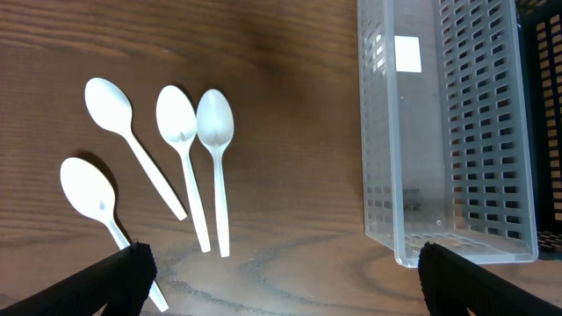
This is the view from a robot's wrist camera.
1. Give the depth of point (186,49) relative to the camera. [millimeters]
305 mm
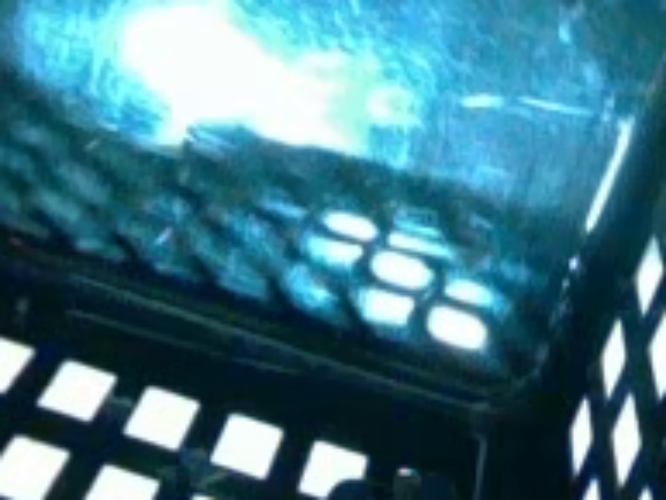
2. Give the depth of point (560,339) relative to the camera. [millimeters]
157 mm
